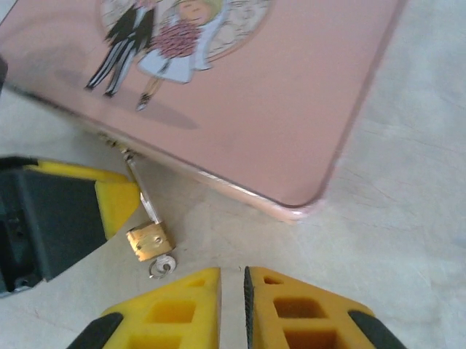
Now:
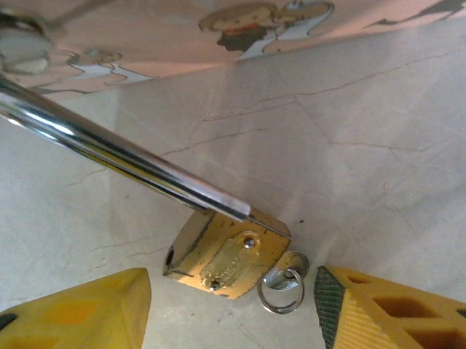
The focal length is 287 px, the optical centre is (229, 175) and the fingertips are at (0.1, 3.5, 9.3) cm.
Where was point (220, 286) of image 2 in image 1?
[139, 249]
